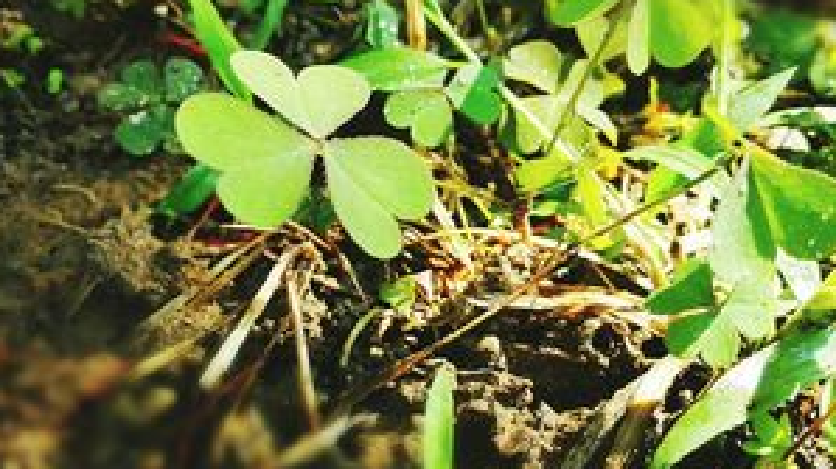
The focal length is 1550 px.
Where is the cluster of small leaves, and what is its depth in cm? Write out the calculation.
Pixel: (150, 102)
Opposite edges: (119, 144), (183, 57)
Size in the image = √((183 − 119)² + (144 − 57)²) = 108 px
Actual size ≈ 1.4 cm
Depth = focal length × actual size ÷ size in the image = 1550 × 1.4 ÷ 108 = 20.1 cm
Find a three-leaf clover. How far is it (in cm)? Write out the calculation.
Pixel: (295, 153)
Opposite edges: (189, 99), (427, 209)
Size in the image = √((427 − 189)² + (209 − 99)²) = 262 px
Actual size ≈ 2.9 cm
Depth = focal length × actual size ÷ size in the image = 1550 × 2.9 ÷ 262 = 17.2 cm
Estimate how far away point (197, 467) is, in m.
0.162
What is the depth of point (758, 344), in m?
0.174
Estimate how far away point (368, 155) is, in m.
0.173
